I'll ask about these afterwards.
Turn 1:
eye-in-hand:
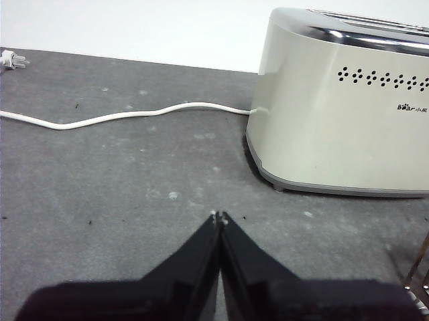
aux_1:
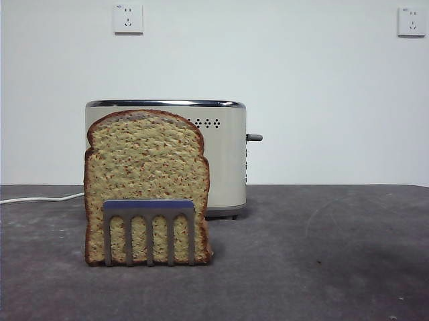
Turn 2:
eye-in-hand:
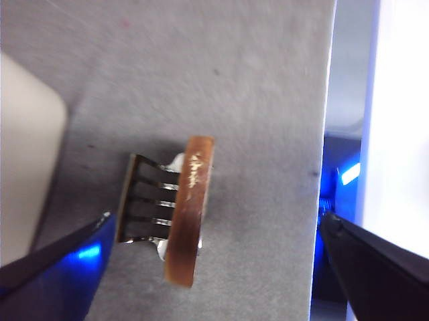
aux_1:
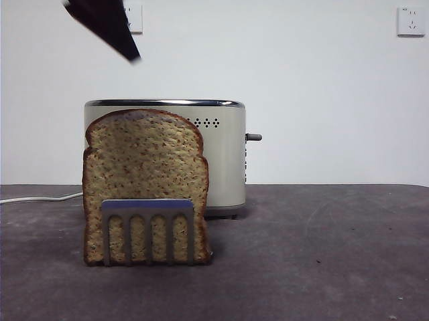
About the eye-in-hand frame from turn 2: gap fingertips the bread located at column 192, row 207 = 0.052 meters
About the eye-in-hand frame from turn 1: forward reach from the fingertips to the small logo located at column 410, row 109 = 0.177 meters
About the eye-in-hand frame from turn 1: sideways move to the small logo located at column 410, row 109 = right: 0.183 meters
